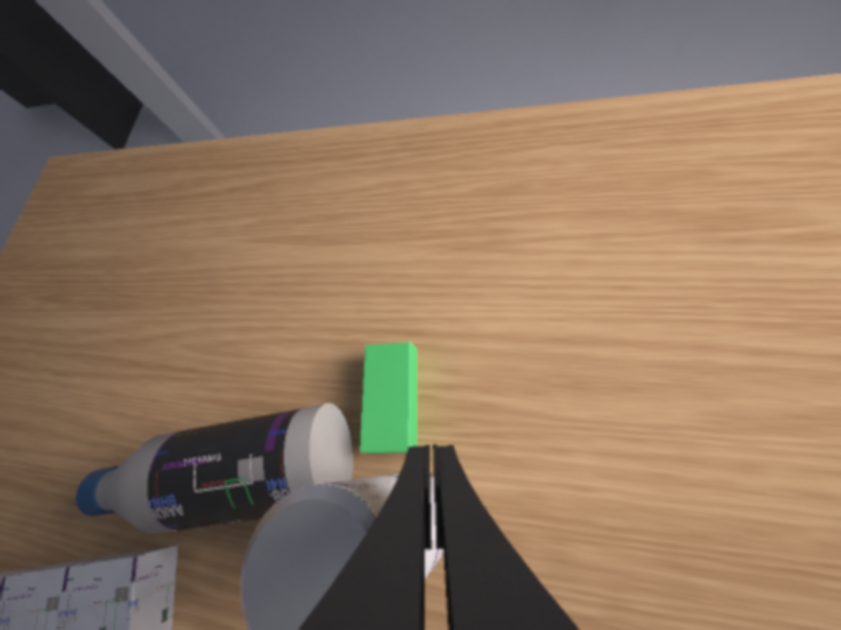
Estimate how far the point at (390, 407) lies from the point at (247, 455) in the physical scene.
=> Around 8.5 centimeters
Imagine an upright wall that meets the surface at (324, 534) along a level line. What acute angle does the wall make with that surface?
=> Around 90°
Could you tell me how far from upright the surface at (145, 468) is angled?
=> Around 77°
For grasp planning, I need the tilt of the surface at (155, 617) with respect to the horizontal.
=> Around 90°
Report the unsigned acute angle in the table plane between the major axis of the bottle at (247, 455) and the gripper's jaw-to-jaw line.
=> Around 7°
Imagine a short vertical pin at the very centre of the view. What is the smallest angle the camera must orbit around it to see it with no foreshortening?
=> Around 66°
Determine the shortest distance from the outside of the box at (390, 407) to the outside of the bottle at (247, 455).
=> Around 1.3 centimeters
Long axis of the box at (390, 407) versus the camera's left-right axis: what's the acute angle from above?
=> Around 90°
